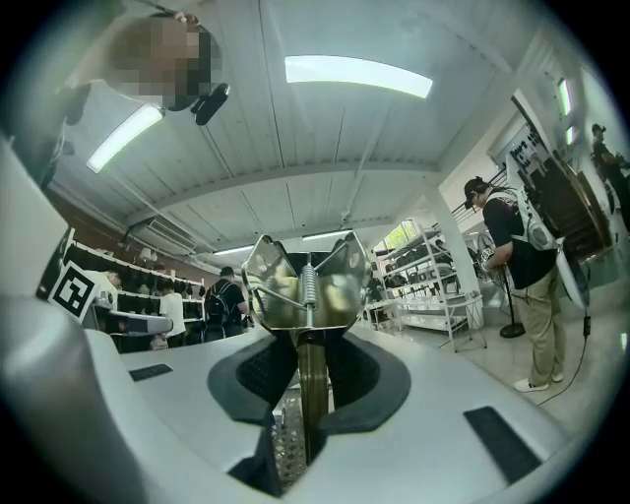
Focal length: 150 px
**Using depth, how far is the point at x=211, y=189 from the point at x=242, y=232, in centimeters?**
160 cm

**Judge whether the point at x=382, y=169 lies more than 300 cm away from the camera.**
no

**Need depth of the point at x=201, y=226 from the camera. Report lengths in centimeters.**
266 cm

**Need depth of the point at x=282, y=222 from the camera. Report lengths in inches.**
126 in

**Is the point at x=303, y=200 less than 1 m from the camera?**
no

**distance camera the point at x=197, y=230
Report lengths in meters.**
2.75 m

